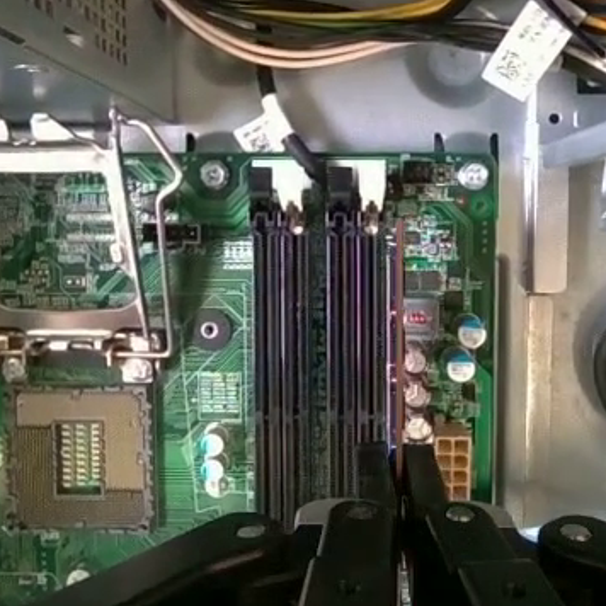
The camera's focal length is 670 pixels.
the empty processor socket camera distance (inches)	7.6
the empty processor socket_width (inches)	1.6
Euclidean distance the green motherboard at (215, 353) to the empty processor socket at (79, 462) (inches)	2.0
